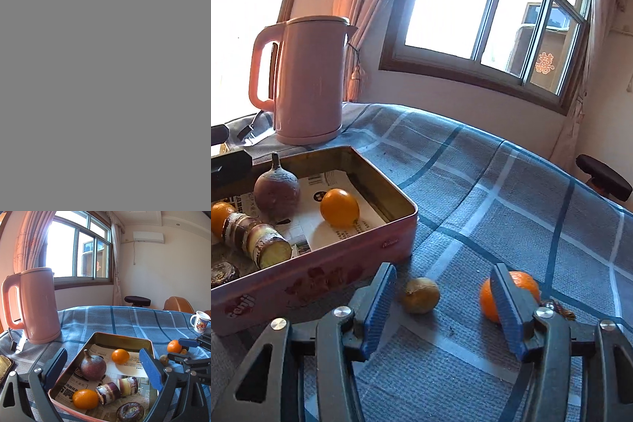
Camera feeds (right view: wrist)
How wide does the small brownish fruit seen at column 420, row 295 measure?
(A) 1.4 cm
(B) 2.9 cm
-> (B) 2.9 cm
